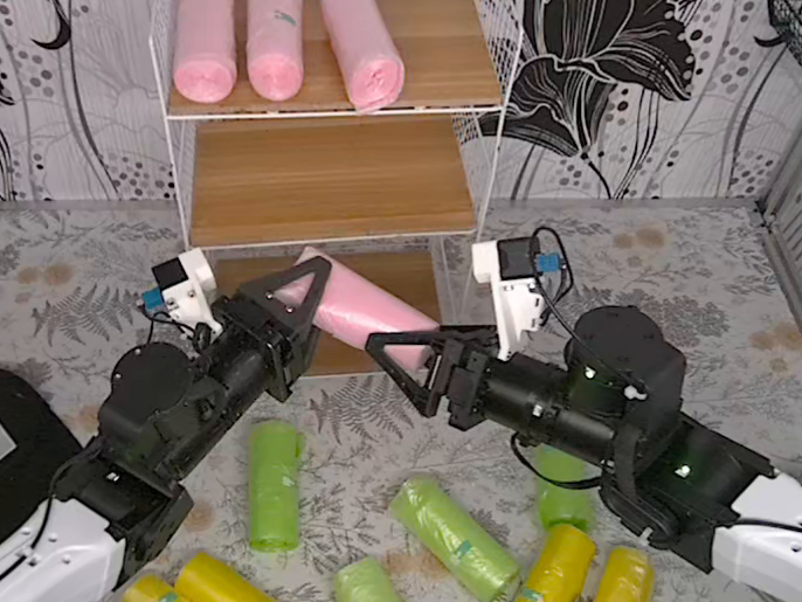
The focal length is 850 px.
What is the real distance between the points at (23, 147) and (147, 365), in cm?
72.6
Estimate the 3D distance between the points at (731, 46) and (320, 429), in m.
0.711
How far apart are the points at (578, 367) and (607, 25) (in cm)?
65.7
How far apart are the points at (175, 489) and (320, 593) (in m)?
0.339
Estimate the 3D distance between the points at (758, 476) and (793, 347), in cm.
62.1
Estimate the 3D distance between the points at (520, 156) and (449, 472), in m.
0.487
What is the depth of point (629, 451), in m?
0.563
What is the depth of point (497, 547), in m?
0.893
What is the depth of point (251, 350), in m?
0.660
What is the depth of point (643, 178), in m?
1.244
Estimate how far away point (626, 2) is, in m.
1.042
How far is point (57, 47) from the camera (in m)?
1.078
